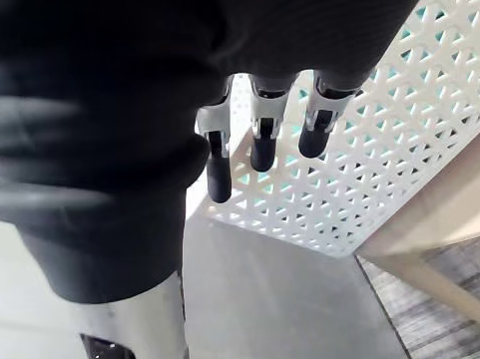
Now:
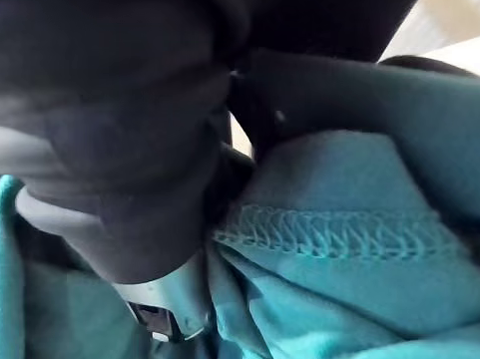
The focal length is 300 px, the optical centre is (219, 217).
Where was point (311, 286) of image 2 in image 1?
out of view
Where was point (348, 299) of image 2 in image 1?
out of view
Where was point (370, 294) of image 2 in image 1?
out of view
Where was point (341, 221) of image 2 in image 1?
out of view
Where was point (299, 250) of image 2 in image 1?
out of view
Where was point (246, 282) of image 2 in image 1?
out of view
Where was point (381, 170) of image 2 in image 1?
out of view
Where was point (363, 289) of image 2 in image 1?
out of view
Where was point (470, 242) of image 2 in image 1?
out of view
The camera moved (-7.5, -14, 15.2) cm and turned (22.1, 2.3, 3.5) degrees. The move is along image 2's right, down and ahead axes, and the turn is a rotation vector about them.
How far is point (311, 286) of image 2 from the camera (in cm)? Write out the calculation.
Same point in image 1: out of view, so can't triangulate
Depth by eye ≈ 6.5 cm
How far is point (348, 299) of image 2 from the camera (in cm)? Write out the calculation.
Same point in image 1: out of view, so can't triangulate
Depth by eye ≈ 6.4 cm
